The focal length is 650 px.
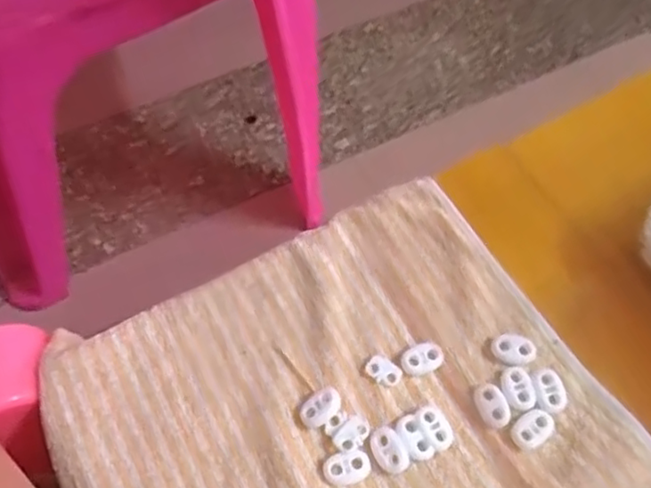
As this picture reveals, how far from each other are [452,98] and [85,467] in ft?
3.04

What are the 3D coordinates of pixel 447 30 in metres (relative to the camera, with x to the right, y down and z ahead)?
(0.222, -0.388, 1.183)

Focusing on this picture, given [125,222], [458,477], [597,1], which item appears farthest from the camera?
[597,1]

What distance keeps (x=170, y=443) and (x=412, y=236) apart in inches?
6.82

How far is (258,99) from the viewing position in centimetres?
103.7

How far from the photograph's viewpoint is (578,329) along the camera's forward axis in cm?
39.7

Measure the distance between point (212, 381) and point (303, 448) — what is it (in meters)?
0.06

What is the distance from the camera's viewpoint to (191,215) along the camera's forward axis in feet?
3.18

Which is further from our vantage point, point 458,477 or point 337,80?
point 337,80

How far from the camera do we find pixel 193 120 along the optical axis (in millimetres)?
1051

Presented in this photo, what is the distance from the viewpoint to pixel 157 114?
1038 mm

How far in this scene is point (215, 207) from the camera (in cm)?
98.1

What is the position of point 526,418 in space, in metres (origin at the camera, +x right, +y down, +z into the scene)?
(0.100, 0.087, 0.324)

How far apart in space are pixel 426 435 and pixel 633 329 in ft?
0.52

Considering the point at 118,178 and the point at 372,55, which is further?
the point at 372,55

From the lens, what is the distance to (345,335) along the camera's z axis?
34.6 centimetres

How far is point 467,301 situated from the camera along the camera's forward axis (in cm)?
35.7

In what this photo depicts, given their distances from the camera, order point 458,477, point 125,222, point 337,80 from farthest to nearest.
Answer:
point 337,80, point 125,222, point 458,477

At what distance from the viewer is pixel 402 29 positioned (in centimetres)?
117.9

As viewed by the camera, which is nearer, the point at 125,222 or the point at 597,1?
the point at 125,222

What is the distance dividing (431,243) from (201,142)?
0.73m

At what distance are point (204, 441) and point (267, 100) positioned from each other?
79.0 centimetres

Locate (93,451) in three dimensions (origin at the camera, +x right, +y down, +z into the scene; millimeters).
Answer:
(-114, 102, 316)
